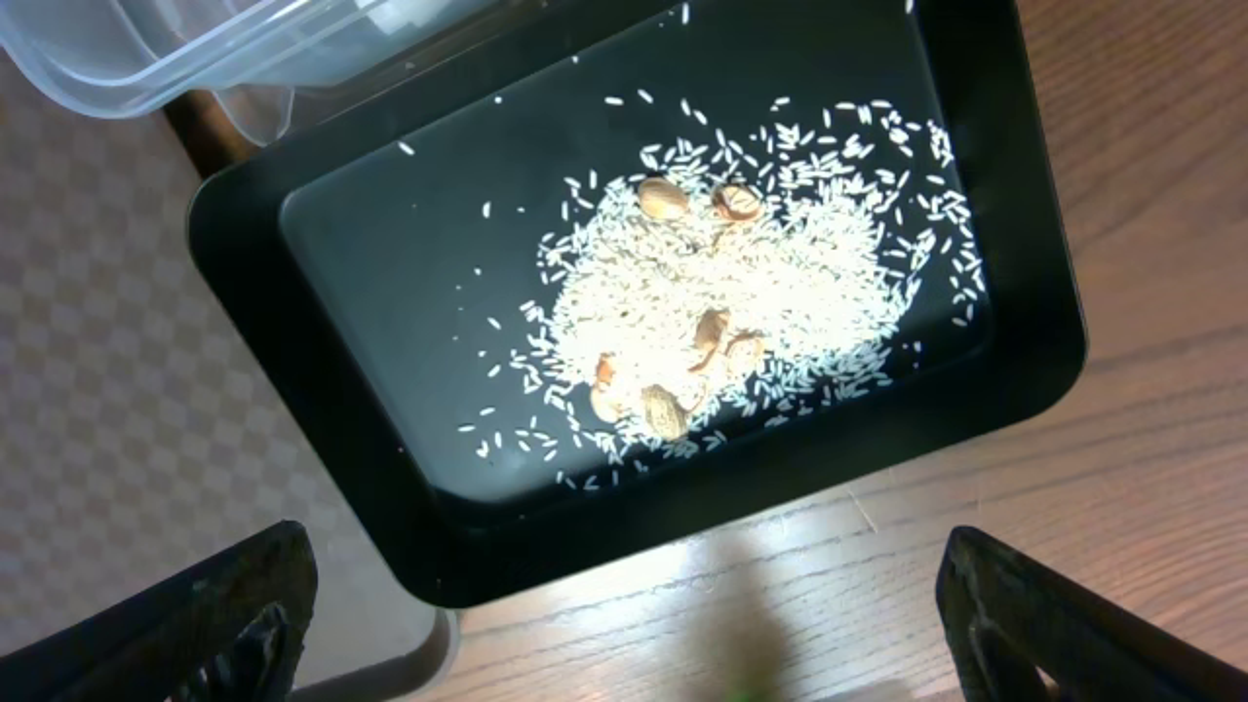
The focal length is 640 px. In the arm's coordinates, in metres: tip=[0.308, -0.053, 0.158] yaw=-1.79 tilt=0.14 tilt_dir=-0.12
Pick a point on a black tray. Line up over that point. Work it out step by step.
Black tray: pixel (478, 529)
Spot straight below the gripper: (626, 320)
Offset right in the picture ≈ -0.068 m
Offset up in the picture ≈ -0.101 m
Picture right, in the arm's axes = (cos(yaw), sin(yaw)) = (cos(-1.79), sin(-1.79)) = (-0.217, -0.976)
Picture up, in the arm's axes = (-sin(yaw), cos(yaw)) = (0.976, -0.217)
Move = offset right × picture right + offset up × picture up = -0.068 × (-0.217, -0.976) + (-0.101) × (0.976, -0.217) = (-0.084, 0.088) m
Target = tip + move = (0.308, -0.053) + (-0.084, 0.088) = (0.224, 0.035) m
Distance to move = √((-0.084)² + 0.088²) = 0.122 m
Lined up to begin with (within 0.02 m)? 0.122 ≥ 0.02, so no
